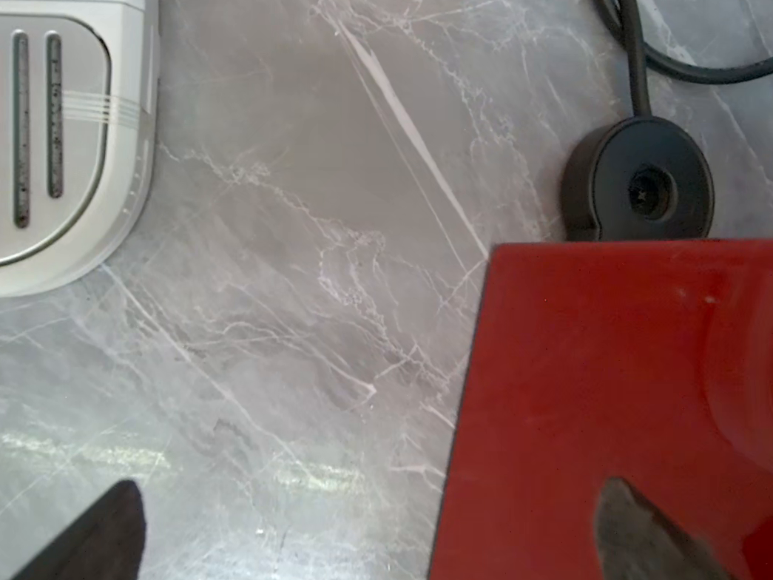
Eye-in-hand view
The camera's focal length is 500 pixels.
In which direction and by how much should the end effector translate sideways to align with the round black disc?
Right: 10.8 centimeters.
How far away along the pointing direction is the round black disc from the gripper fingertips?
12.4 centimeters.
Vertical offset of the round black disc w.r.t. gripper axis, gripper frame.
Up: 0.8 centimeters.
